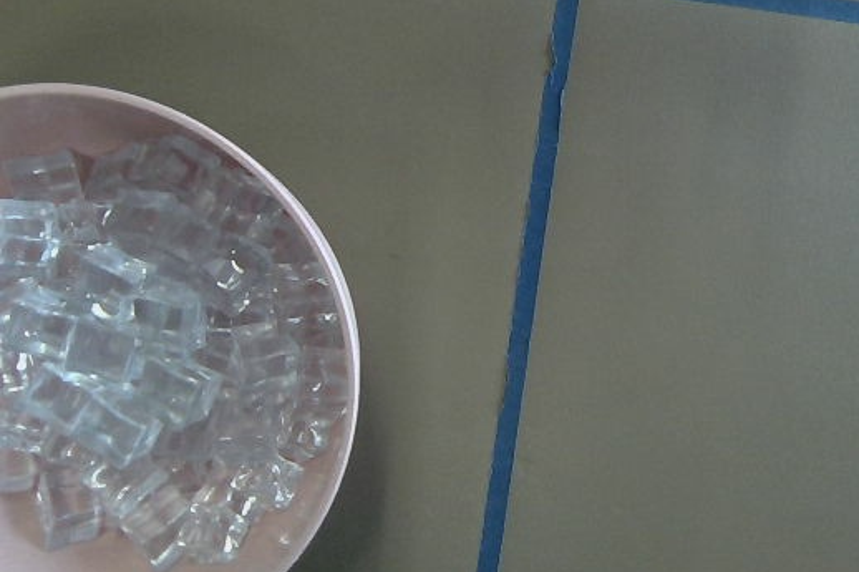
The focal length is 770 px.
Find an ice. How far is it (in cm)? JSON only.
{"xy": [35, 176], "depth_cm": 30.4}
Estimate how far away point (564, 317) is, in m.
0.358
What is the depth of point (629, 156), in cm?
35.3
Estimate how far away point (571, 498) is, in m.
0.364
